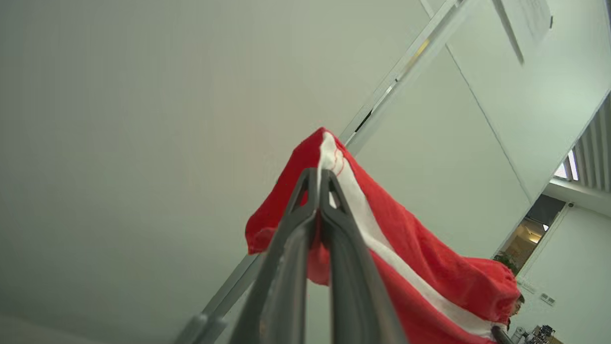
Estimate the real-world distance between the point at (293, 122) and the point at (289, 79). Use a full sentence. The distance separating the point at (293, 122) and the point at (289, 79) is roughly 0.086 metres.
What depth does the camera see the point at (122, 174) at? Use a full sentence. From the viewpoint of this photo, the point at (122, 174) is 0.415 metres away.
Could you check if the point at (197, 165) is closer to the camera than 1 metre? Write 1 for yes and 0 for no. 1
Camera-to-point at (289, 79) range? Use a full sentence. As far as I can tell, the point at (289, 79) is 0.471 metres from the camera.
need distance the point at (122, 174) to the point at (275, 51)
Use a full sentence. The Euclidean distance from the point at (122, 174) to the point at (275, 51) measures 0.345 metres.
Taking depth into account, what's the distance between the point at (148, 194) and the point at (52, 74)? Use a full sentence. Measured in 3D, the distance from the point at (148, 194) to the point at (52, 74) is 0.227 metres.
